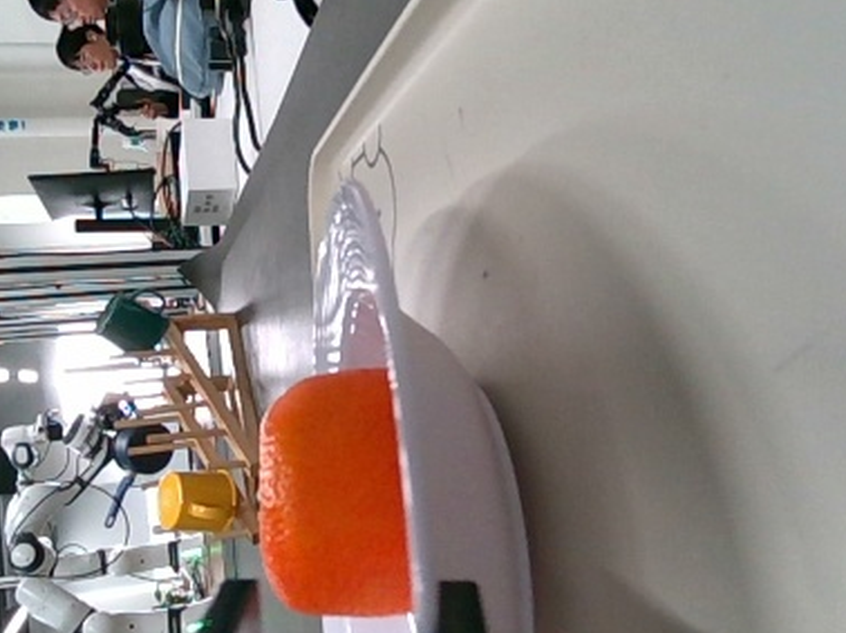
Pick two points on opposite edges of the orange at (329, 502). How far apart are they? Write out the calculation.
Actual span: about 6.1 cm
Edges: (318, 376), (340, 614)
Apparent span = sqrt((340 - 318)^2 + (614 - 376)^2) = 239 px
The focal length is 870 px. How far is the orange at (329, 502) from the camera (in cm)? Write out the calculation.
Depth = focal length * actual span / apparent span = 870 * 6.1 / 239 = 22.2 cm
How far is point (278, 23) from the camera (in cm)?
70.5
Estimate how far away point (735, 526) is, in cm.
14.0
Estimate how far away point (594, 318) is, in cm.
18.2
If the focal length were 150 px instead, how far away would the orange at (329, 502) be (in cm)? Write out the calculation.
Depth = focal length * actual span / apparent span = 150 * 6.1 / 239 = 3.8 cm
